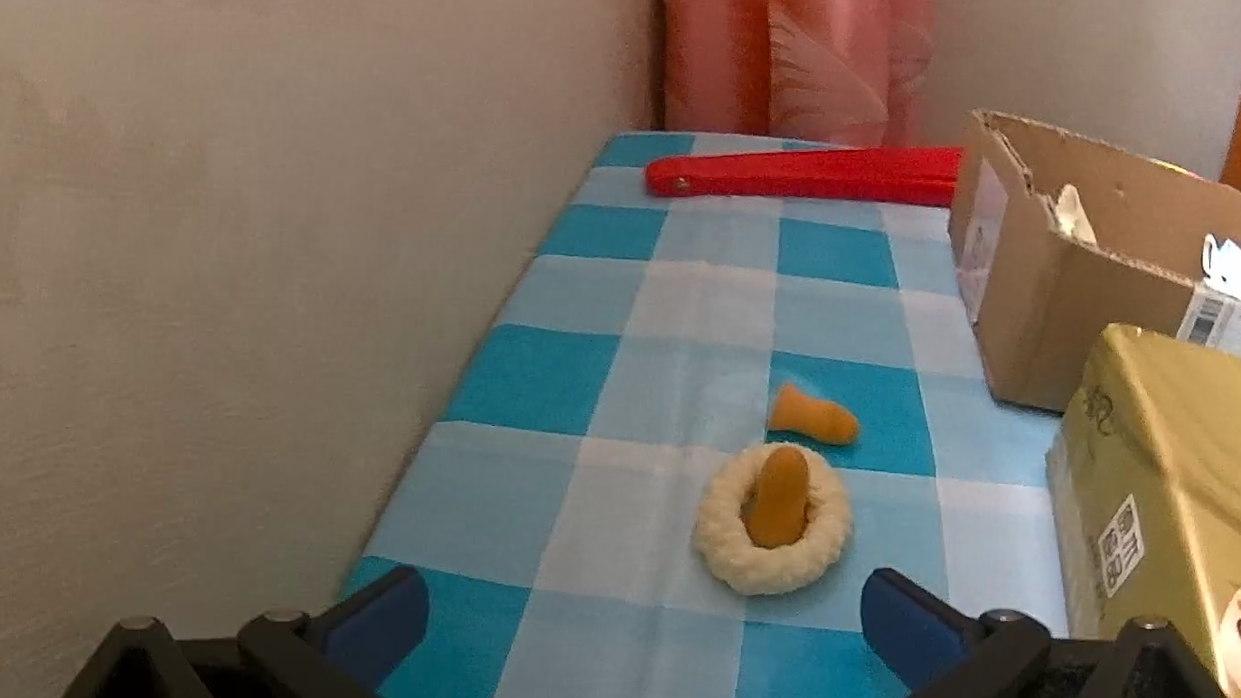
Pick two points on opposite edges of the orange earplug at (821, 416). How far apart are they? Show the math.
Physical size ≈ 2.8 cm
Endpoints: (773, 404), (857, 426)
Apparent size = √((857 − 773)² + (426 − 404)²) = 87 px
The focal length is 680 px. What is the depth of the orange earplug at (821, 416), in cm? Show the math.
Distance = focal length × physical size ÷ apparent size = 680 × 2.8 ÷ 87 = 21.9 cm
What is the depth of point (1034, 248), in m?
0.183
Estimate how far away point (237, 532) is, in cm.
12.7
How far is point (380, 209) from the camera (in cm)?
17.2
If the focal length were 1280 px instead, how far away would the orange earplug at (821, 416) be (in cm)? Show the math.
Distance = focal length × physical size ÷ apparent size = 1280 × 2.8 ÷ 87 = 41.2 cm
